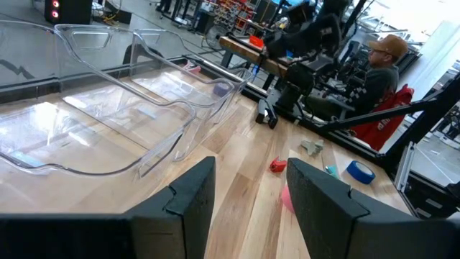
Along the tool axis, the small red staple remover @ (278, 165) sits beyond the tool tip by 30.4 cm.
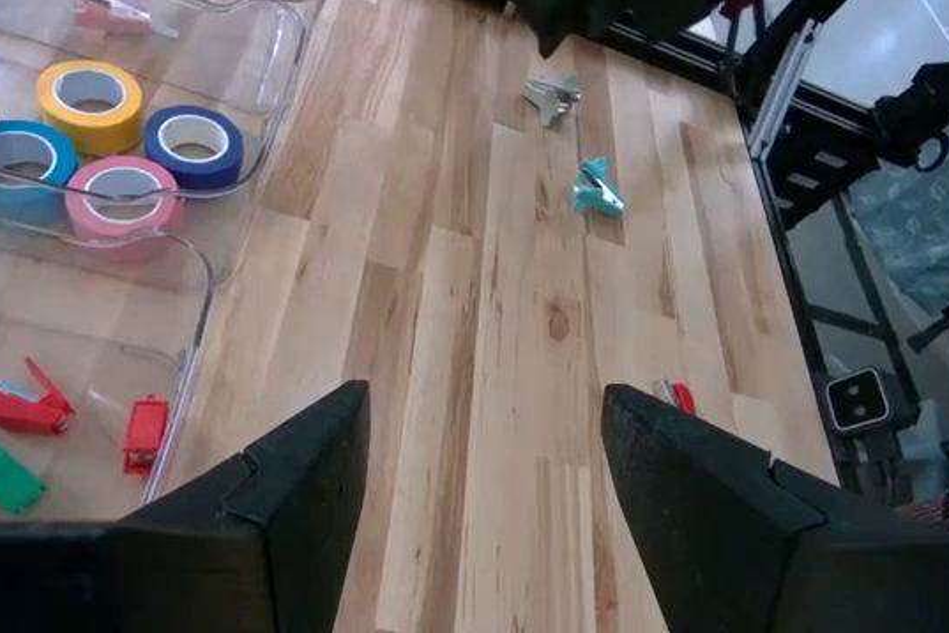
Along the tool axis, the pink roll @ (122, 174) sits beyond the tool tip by 26.5 cm.
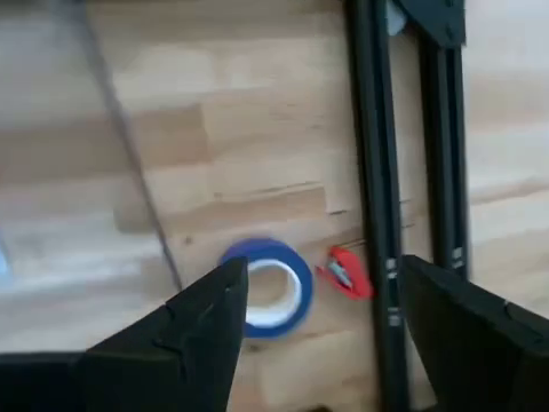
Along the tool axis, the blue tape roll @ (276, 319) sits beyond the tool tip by 11.6 cm.
